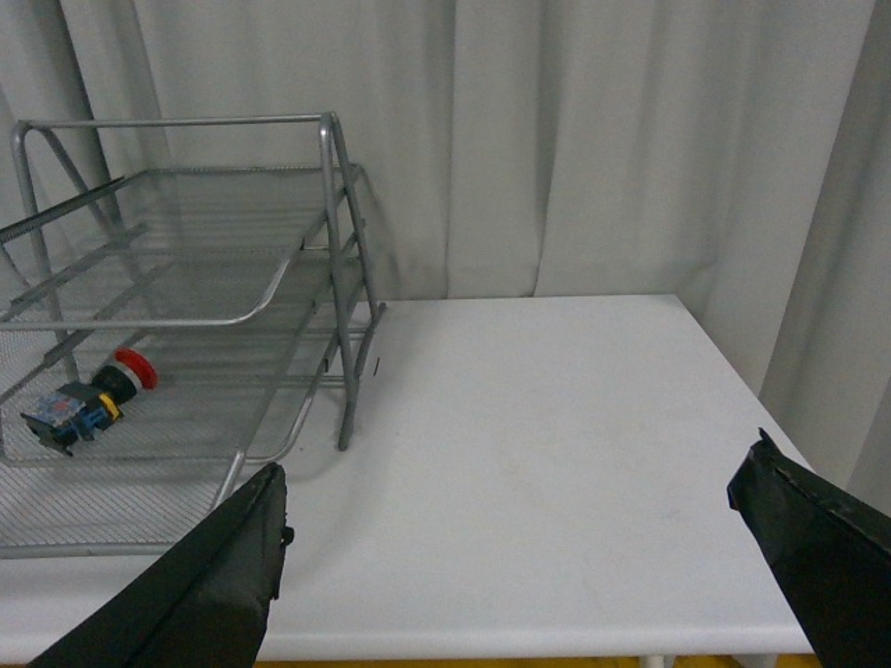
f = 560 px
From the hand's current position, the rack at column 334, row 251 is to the left.
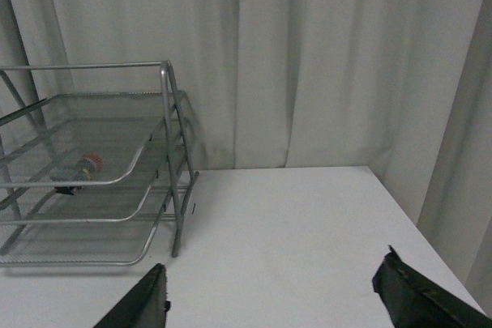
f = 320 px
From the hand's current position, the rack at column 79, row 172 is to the left.
